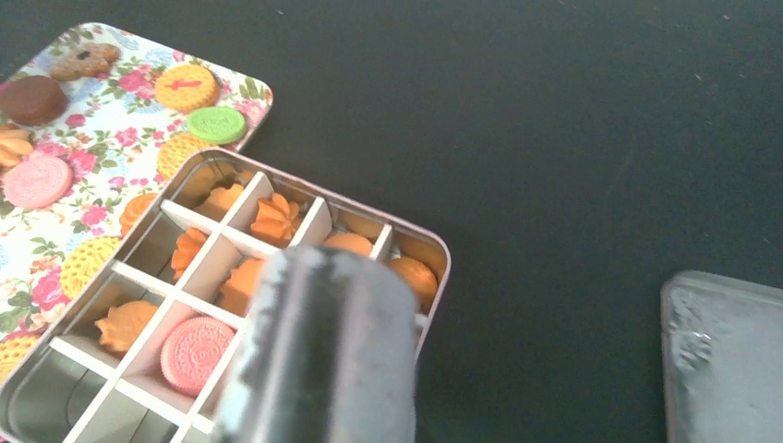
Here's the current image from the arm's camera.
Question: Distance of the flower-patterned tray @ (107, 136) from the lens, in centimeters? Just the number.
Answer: 32.4

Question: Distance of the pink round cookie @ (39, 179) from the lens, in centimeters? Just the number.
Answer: 30.1

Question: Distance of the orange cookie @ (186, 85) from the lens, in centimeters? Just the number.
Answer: 33.5

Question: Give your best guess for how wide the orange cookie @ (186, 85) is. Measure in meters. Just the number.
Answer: 0.051

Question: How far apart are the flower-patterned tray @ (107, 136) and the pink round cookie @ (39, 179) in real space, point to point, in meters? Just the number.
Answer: 0.057

